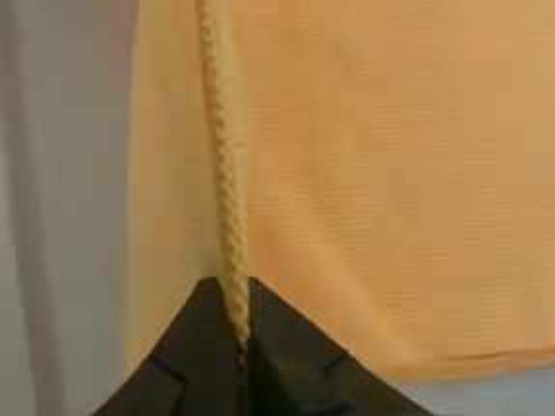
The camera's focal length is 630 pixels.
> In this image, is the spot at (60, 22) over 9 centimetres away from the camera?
Yep
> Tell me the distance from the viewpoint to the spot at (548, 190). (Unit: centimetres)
24.1 centimetres
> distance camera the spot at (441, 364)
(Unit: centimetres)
21.0 centimetres
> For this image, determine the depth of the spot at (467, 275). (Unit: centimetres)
22.2 centimetres
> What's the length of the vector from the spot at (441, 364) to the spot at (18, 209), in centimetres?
14.1 centimetres
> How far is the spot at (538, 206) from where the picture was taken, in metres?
0.238 metres
